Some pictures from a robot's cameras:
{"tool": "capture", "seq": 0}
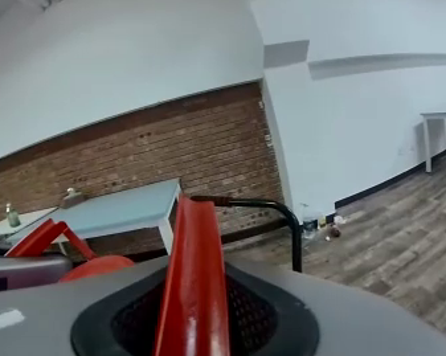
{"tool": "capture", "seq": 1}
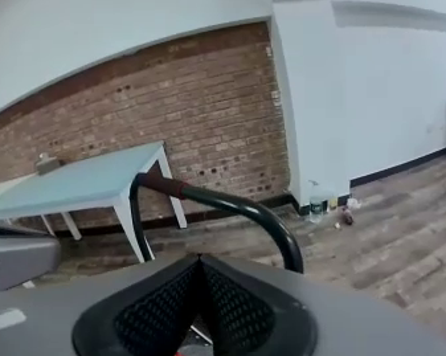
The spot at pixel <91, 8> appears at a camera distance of 0.85 m.
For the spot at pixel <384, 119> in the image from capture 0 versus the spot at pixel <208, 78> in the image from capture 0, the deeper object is the spot at pixel <384, 119> in the image from capture 0.
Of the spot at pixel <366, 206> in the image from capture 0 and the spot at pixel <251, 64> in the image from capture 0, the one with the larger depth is the spot at pixel <366, 206> in the image from capture 0.
